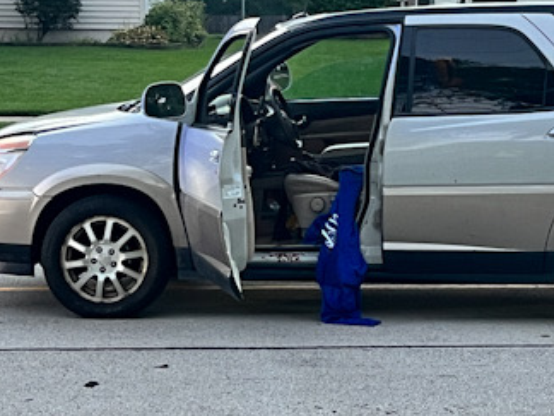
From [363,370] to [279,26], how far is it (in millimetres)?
2282

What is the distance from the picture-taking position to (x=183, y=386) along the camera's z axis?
266 inches

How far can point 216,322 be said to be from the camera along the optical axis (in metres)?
8.20

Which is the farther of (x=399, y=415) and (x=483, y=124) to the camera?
(x=483, y=124)

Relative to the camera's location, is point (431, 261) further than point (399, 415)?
Yes

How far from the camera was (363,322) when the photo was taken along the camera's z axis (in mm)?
8094

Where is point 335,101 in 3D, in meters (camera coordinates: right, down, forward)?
(0.38, -0.69, 9.33)

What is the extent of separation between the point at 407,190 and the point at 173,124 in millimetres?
1365

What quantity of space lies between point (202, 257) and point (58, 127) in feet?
3.91

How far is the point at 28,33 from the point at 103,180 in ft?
88.1

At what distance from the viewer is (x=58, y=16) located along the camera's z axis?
3363 centimetres

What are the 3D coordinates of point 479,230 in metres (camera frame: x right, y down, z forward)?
(1.10, 0.12, 7.80)

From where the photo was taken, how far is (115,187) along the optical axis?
26.5ft

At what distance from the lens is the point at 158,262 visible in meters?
8.01

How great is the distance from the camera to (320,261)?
788 cm

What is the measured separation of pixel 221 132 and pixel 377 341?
1386mm

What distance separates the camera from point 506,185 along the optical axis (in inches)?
305

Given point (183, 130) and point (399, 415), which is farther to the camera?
point (183, 130)

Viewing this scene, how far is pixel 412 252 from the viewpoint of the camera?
25.7ft

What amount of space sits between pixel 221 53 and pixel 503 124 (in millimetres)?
1663

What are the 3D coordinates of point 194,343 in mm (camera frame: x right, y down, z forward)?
(-436, 712, 7656)
